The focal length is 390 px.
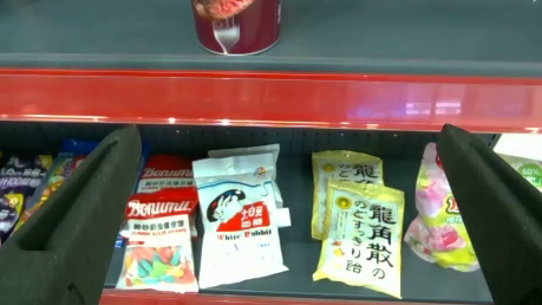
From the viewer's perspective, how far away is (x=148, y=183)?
684 millimetres

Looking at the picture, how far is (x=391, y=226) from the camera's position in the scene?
646 mm

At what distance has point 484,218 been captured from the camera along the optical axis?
9.9 cm

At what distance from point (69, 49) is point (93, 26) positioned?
3.7 cm

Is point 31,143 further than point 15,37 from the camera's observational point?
Yes

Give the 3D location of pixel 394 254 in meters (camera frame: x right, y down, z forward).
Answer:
(0.192, 0.160, 0.612)

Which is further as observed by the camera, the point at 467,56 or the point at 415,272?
the point at 415,272

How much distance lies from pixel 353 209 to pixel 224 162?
23.3 cm

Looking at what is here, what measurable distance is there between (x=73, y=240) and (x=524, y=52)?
32.0 cm

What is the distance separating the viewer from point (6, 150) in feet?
2.537

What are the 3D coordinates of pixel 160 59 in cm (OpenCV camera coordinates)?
(-8.0, -6.7, 27.3)

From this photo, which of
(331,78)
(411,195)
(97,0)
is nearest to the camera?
(331,78)

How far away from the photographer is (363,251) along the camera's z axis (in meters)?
0.607

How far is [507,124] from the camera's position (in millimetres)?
287

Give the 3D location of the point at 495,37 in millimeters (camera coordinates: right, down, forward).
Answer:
(171, -89, 302)

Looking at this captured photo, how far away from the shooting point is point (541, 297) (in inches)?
3.07

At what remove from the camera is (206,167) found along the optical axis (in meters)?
0.664

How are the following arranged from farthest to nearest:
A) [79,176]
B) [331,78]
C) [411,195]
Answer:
[411,195] → [331,78] → [79,176]

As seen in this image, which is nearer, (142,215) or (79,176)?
(79,176)

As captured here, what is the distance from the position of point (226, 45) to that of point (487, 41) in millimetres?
196

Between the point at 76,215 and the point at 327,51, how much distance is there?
0.233 m

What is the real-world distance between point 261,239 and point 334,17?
392 millimetres

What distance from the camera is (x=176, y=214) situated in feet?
2.046
